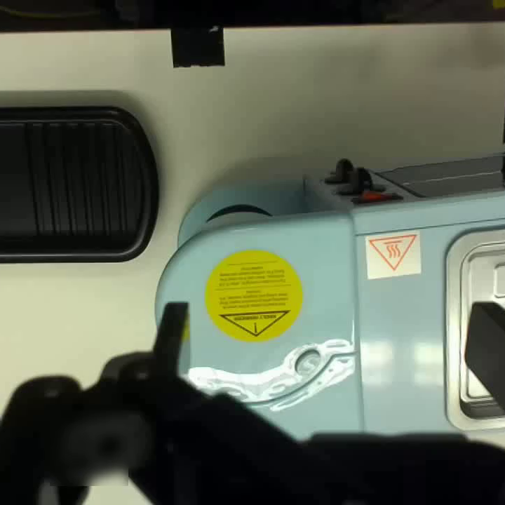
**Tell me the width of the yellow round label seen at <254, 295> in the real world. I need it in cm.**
6.5 cm

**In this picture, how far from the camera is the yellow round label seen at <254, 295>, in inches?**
13.5 in

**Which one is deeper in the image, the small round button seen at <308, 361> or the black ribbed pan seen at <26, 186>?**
the black ribbed pan

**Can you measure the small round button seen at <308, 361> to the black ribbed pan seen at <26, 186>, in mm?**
356 mm

